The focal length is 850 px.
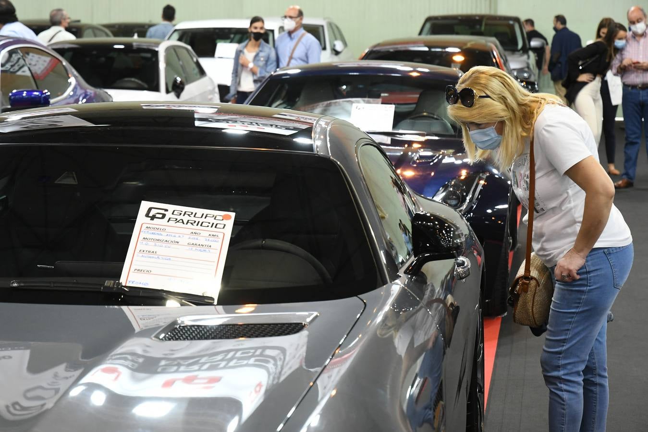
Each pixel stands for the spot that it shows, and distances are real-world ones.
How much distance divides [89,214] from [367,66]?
3807 mm

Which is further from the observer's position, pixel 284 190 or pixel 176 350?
pixel 284 190

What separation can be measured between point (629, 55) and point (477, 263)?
6.64 meters

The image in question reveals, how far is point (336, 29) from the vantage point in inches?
653

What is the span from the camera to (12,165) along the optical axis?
279 cm

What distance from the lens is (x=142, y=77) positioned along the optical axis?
9938mm

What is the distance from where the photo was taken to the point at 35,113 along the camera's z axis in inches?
117

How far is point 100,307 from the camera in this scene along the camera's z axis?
2.26 meters

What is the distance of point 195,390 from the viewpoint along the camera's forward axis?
1.83m

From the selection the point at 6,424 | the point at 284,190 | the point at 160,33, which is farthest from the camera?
the point at 160,33

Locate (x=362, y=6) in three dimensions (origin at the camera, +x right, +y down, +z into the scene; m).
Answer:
(0.93, -5.01, 20.41)

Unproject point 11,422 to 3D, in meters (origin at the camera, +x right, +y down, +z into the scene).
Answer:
(-0.63, 0.42, 1.72)

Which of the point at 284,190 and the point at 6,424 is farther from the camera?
the point at 284,190

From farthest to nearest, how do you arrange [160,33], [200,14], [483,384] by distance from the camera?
[200,14] → [160,33] → [483,384]

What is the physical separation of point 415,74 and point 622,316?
218cm

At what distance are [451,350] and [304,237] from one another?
0.55 m

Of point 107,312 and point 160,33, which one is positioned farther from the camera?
point 160,33

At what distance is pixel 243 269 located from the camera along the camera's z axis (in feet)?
8.02

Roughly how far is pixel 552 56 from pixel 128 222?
44.1ft

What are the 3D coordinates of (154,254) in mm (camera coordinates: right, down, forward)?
(-471, 106, 2371)

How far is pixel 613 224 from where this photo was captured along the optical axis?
2.95 m

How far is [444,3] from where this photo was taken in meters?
19.8

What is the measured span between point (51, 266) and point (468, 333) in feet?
4.48
